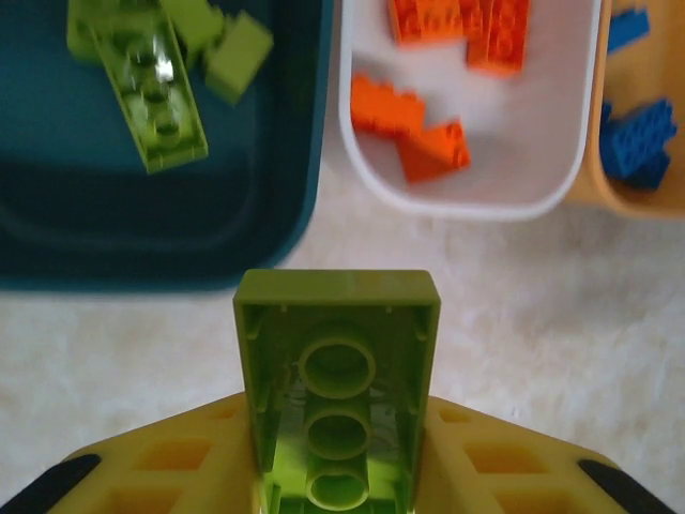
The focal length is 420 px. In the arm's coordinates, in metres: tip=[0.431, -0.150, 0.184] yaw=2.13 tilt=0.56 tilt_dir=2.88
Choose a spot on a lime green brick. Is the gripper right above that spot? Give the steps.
Lime green brick: at (337, 364)
Where the gripper would land: (339, 414)
Gap right in the image: about -0.007 m
Gap up in the image: about 0.017 m
Image right, in the arm's axes = (cos(yaw), sin(yaw)) = (cos(2.13), sin(2.13)) = (-0.531, 0.848)
Image up, in the arm's axes = (-sin(yaw), cos(yaw)) = (-0.848, -0.531)
Move = gap right * image right + gap up * image up = -0.007 * (-0.531, 0.848) + 0.017 * (-0.848, -0.531) = (-0.011, -0.015) m
Target = tip + move = (0.431, -0.150) + (-0.011, -0.015) = (0.420, -0.165) m
Distance to move = sqrt((-0.011)^2 + (-0.015)^2) = 0.019 m
Lined up (within 0.02 m)? 0.019 < 0.02, so yes
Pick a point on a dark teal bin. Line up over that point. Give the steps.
Dark teal bin: at (128, 225)
Where the gripper would land: (339, 414)
Gap right in the image: about -0.047 m
Gap up in the image: about 0.042 m
Image right, in the arm's axes = (cos(yaw), sin(yaw)) = (cos(2.13), sin(2.13)) = (-0.531, 0.848)
Image up, in the arm's axes = (-sin(yaw), cos(yaw)) = (-0.848, -0.531)
Move = gap right * image right + gap up * image up = -0.047 * (-0.531, 0.848) + 0.042 * (-0.848, -0.531) = (-0.011, -0.062) m
Target = tip + move = (0.431, -0.150) + (-0.011, -0.062) = (0.420, -0.212) m
Distance to move = sqrt((-0.011)^2 + (-0.062)^2) = 0.063 m
Lined up before the move (within 0.02 m)? 0.063 >= 0.02, so no
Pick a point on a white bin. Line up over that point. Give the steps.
White bin: at (535, 171)
Where the gripper would land: (339, 414)
Gap right in the image: about 0.193 m
Gap up in the image: about 0.077 m
Image right, in the arm's axes = (cos(yaw), sin(yaw)) = (cos(2.13), sin(2.13)) = (-0.531, 0.848)
Image up, in the arm's axes = (-sin(yaw), cos(yaw)) = (-0.848, -0.531)
Move = gap right * image right + gap up * image up = 0.193 * (-0.531, 0.848) + 0.077 * (-0.848, -0.531) = (-0.168, 0.123) m
Target = tip + move = (0.431, -0.150) + (-0.168, 0.123) = (0.263, -0.027) m
Distance to move = sqrt((-0.168)^2 + 0.123^2) = 0.208 m
Lined up before the move (within 0.02 m)? 0.208 >= 0.02, so no
